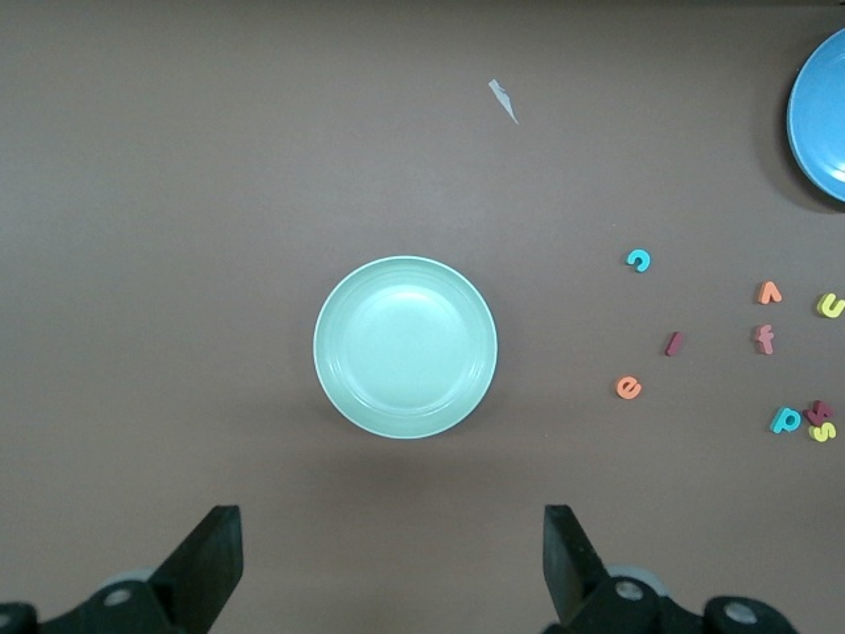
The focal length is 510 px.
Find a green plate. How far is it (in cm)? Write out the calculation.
Location: (405, 346)
Edge pixels: (313, 347), (497, 347)
Span in pixels = 497 − 313 = 184 px
True span ≈ 19.7 cm
Depth = focal length × true span ÷ span in pixels = 510 × 19.7 ÷ 184 = 54.6 cm
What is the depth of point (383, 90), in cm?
55.3
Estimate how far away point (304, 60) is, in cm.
55.0
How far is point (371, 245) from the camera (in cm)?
56.6
